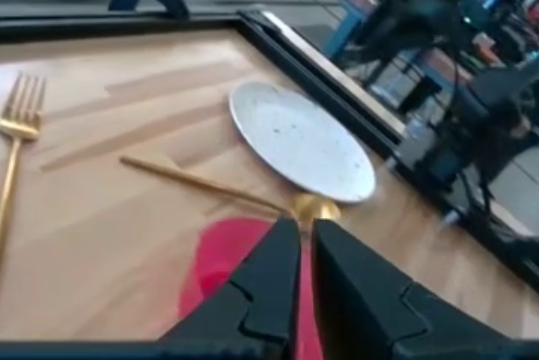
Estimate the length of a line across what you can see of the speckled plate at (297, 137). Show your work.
Actual size ≈ 20.8 cm
Opposite edges: (236, 87), (367, 196)
Size in pixels = √((367 − 236)² + (196 − 87)²) = 170 px
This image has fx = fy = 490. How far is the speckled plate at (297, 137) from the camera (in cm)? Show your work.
Depth = focal length × actual size / size in pixels = 490 × 20.8 / 170 = 60.0 cm
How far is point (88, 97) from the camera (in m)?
0.439
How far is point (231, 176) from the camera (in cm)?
47.1
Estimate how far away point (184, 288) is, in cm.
32.7
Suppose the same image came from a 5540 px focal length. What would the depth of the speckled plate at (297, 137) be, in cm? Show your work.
Depth = focal length × actual size / size in pixels = 5540 × 20.8 / 170 = 677.8 cm
